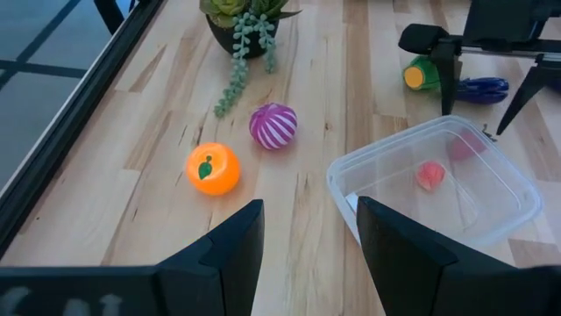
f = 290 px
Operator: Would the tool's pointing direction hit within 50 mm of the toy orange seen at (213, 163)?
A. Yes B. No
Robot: B
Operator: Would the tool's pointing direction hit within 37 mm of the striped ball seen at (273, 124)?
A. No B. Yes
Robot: B
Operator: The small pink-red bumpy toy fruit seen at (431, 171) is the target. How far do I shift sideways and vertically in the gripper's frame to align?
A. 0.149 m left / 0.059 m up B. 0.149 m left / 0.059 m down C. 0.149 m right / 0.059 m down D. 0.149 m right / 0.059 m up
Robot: C
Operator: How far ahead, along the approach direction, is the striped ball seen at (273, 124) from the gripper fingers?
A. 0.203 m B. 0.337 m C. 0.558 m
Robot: A
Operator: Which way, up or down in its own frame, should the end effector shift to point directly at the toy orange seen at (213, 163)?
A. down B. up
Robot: A
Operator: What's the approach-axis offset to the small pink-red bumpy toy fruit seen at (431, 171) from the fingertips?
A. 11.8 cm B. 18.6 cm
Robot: B
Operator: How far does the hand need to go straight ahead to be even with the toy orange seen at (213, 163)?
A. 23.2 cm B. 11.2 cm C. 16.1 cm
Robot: C
